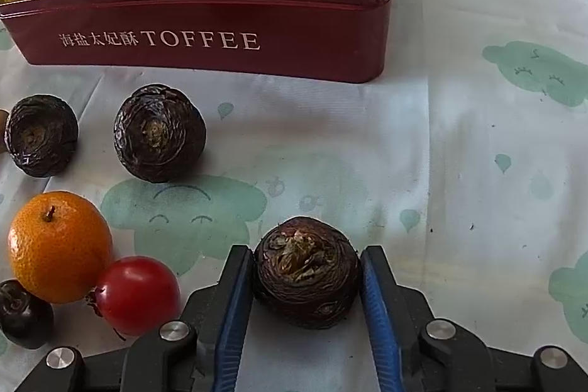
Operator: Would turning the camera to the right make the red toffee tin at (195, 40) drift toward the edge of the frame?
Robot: Yes.
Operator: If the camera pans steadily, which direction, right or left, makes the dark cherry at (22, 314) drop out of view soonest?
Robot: Right.
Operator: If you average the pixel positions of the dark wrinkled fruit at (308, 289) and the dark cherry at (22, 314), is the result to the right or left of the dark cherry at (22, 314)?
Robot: Right.
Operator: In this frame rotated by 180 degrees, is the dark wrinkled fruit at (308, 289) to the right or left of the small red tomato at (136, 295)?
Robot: Left.
